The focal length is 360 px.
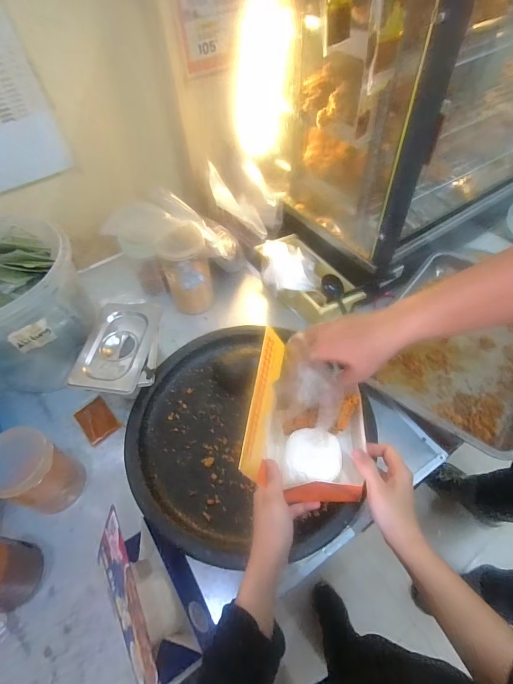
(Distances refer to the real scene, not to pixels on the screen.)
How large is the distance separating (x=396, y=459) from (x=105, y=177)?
85.8 centimetres

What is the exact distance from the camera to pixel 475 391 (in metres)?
0.63

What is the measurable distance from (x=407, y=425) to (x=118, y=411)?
1.674 feet

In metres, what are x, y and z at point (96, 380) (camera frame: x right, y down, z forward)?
(-0.262, 0.063, 0.589)

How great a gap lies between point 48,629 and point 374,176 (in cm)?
81.8

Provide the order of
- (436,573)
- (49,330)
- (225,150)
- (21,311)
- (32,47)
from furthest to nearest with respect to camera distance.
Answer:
1. (225,150)
2. (32,47)
3. (49,330)
4. (21,311)
5. (436,573)

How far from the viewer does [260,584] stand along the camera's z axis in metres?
0.38

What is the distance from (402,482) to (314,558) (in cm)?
18.5

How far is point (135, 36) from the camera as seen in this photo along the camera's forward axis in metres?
0.72

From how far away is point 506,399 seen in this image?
0.61 meters

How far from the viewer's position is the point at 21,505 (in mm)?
521

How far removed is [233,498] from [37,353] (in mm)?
399

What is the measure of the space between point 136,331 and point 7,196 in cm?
41.6

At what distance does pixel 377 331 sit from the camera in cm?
43.3

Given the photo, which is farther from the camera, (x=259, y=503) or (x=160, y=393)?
(x=160, y=393)

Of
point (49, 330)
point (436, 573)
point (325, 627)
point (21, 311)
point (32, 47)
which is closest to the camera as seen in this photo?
point (436, 573)

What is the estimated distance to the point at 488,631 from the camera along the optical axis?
345mm

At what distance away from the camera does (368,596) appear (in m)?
1.08

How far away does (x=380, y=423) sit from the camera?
62.0cm

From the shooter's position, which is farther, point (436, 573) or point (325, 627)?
point (325, 627)

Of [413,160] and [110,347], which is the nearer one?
[413,160]

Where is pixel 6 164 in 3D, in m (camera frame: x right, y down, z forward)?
(-0.496, -0.352, 0.715)

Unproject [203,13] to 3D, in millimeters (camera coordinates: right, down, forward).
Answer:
(-101, -622, 682)
